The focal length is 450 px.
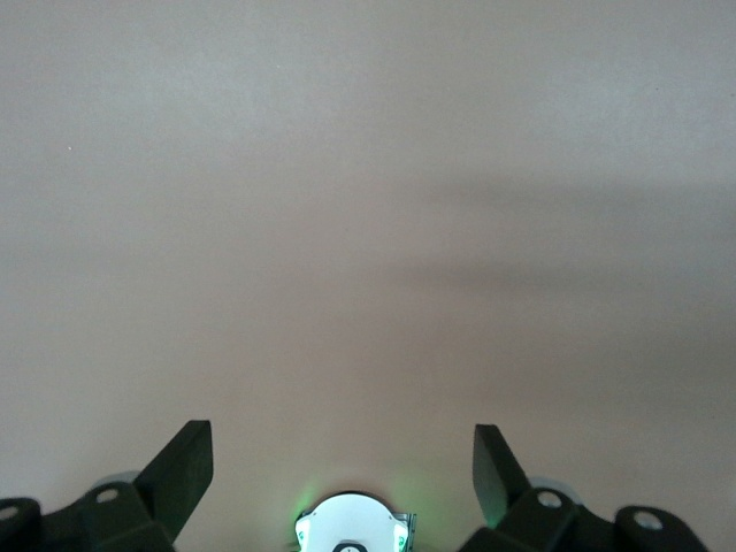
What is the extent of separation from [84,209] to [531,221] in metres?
0.595

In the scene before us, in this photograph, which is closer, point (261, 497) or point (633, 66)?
point (633, 66)

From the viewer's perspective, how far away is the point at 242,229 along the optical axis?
59.6 cm

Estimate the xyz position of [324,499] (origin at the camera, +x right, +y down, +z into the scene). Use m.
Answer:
(-0.077, 0.362, 0.733)

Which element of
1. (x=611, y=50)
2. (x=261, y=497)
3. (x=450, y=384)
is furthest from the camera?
(x=261, y=497)

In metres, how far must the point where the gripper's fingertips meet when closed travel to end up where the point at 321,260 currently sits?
0.457

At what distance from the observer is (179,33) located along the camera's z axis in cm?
52.3

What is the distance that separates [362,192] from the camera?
0.580m

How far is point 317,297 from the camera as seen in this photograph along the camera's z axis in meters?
0.625

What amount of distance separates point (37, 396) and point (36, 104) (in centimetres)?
42.6

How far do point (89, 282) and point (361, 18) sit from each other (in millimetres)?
503

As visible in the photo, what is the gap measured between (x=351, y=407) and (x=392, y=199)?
320mm

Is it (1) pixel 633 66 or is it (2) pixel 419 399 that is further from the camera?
(2) pixel 419 399

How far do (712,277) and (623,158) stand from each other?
22.0 cm

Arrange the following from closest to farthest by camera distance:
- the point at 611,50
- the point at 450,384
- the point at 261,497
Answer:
the point at 611,50 < the point at 450,384 < the point at 261,497

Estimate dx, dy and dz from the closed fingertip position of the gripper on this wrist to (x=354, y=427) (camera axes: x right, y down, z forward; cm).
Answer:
(-1.6, 16.4, 52.5)

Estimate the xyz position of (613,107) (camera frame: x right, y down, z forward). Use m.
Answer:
(0.299, -0.215, 0.547)

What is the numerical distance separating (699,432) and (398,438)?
1.544 ft

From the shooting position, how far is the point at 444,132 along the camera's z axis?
55.6cm

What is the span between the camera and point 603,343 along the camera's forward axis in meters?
0.644

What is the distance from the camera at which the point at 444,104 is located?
546mm

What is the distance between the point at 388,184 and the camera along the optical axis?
57.6 centimetres

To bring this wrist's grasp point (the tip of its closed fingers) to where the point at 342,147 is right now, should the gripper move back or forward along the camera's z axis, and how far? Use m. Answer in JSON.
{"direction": "forward", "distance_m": 0.399}

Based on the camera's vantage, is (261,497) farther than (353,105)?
Yes

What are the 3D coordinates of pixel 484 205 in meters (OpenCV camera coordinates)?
(0.148, -0.099, 0.584)

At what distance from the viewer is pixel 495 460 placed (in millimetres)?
124

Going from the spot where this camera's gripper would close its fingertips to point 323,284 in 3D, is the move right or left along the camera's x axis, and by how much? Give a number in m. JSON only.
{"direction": "left", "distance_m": 0.056}
